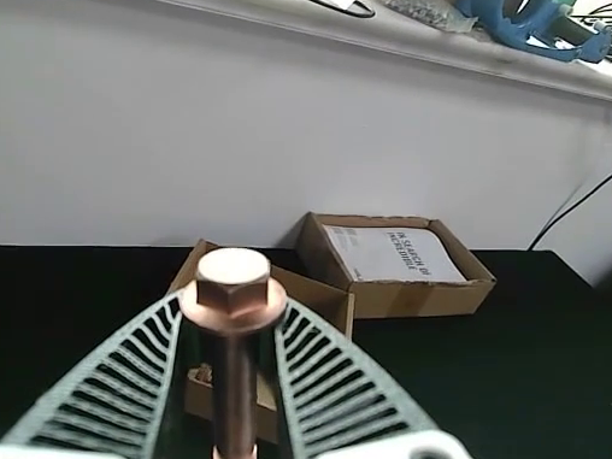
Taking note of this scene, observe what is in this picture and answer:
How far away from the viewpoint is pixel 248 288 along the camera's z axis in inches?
4.53

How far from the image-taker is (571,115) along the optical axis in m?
0.664

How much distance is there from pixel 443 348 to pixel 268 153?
26.5cm

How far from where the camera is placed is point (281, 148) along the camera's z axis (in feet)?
1.727

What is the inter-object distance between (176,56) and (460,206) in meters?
0.420

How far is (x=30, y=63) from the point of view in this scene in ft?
1.252

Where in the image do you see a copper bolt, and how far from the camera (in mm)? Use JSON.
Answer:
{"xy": [230, 357], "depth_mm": 118}

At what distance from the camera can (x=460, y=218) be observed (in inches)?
28.15

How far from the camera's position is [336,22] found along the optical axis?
43.5 centimetres

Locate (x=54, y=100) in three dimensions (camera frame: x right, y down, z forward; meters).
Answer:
(-0.192, -0.099, 0.406)

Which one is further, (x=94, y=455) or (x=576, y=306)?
(x=576, y=306)

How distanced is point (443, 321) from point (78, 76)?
0.439 m

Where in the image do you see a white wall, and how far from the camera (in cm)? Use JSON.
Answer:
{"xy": [140, 128], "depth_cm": 45.0}

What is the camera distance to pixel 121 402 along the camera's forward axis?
0.089m

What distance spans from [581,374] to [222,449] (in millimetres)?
585

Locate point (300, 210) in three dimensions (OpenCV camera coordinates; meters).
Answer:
(-0.006, -0.021, 0.590)

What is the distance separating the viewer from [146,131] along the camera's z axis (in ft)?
1.492

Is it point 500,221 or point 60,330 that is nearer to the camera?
point 60,330

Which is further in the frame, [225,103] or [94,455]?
[225,103]
